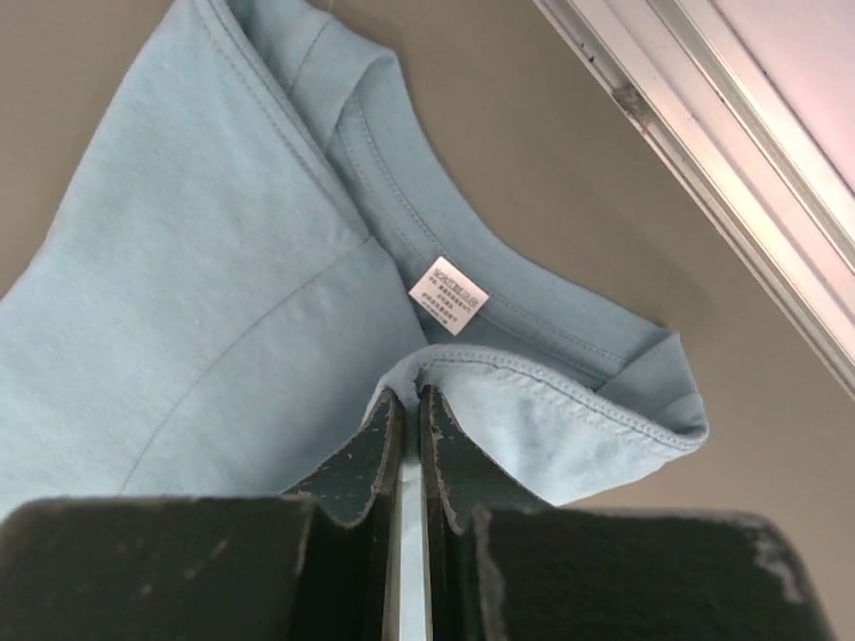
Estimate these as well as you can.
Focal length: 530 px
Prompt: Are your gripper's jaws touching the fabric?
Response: Yes, they're pinching its edge.

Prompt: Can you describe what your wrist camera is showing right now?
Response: My dark gripper jaws are at the bottom of the view, pinching the edge of a light blue piece of fabric with stitched seams. The fabric, which looks like a garment, lies on a plain brownish-grey surface and has a small printed label on it. A pale metallic rail or frame runs diagonally across the upper right corner.

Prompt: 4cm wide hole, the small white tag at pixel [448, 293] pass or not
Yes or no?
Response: Yes

